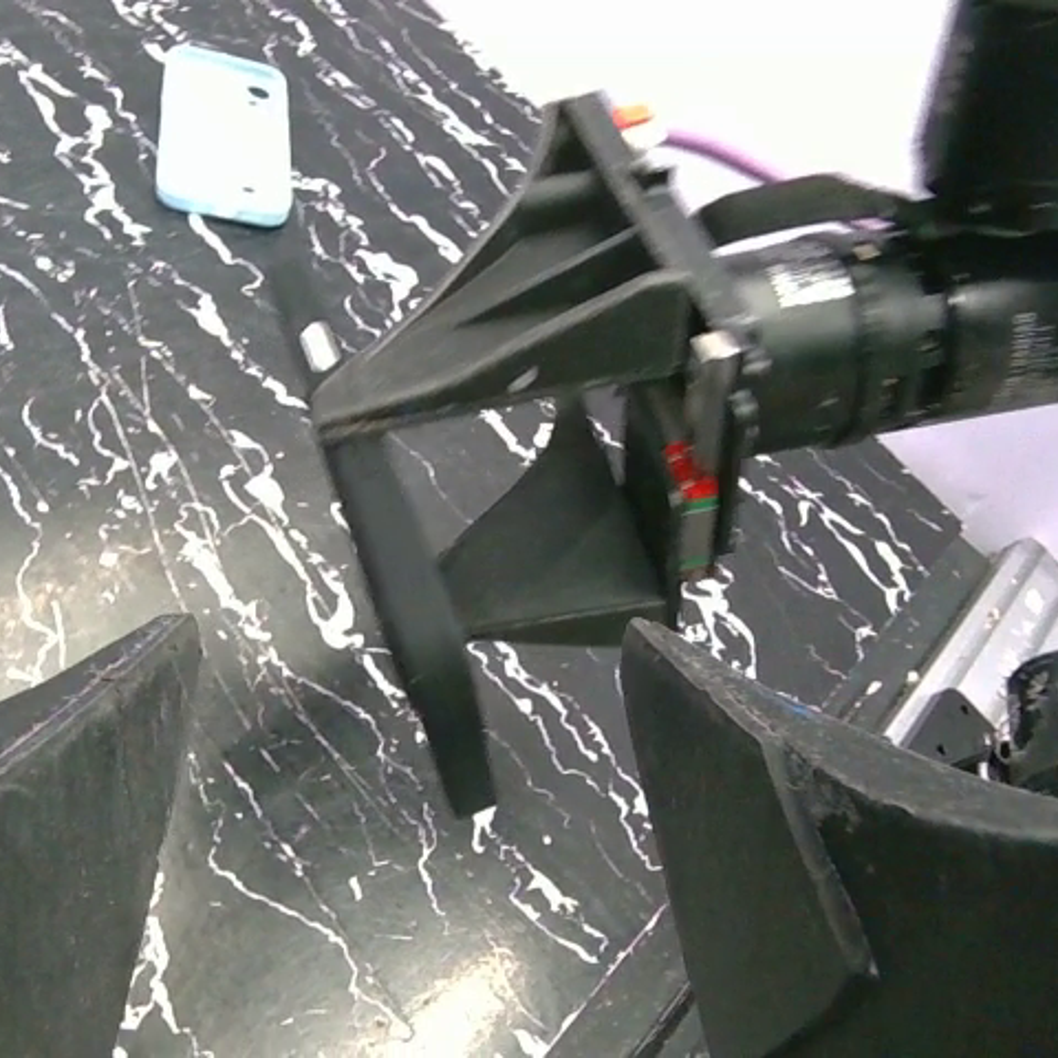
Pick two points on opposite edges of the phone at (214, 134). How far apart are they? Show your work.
Physical size ~ 8.2 cm
Edges: (158, 131), (290, 140)
Apparent size = sqrt((290 - 158)**2 + (140 - 131)**2) = 132 px
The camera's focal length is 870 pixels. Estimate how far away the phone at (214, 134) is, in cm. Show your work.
Depth = focal length * physical size / apparent size = 870 * 8.2 / 132 = 54.0 cm
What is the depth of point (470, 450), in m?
0.467
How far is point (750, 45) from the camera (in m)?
0.592
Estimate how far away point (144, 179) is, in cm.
48.9
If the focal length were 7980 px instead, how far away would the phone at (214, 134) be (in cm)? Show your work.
Depth = focal length * physical size / apparent size = 7980 * 8.2 / 132 = 495.7 cm
